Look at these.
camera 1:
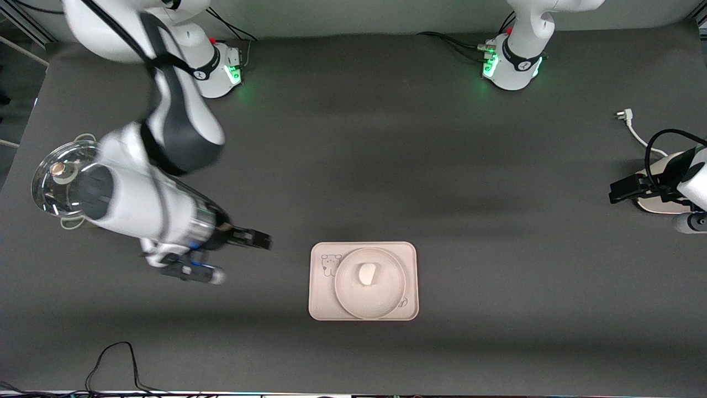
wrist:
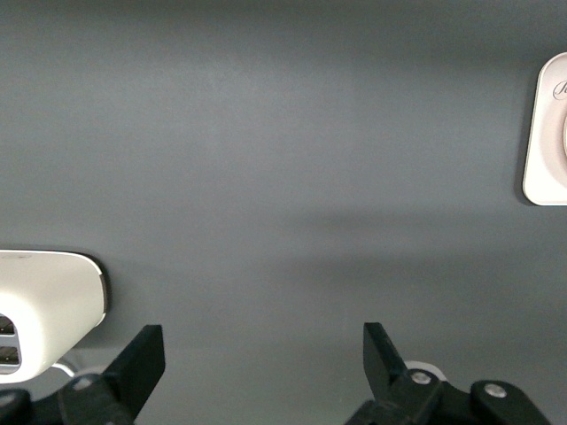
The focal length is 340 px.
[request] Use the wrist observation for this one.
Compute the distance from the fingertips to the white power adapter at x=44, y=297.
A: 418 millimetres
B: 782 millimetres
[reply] A: 418 millimetres
